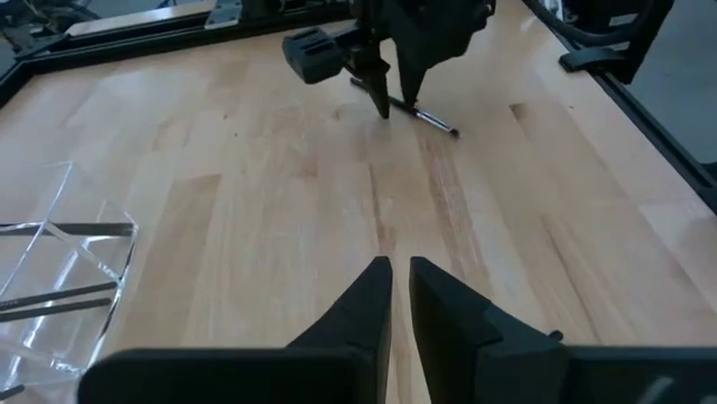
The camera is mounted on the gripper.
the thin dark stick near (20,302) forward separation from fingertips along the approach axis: 0.096 m
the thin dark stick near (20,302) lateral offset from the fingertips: 0.226 m to the left
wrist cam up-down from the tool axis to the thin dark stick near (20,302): 0.079 m down
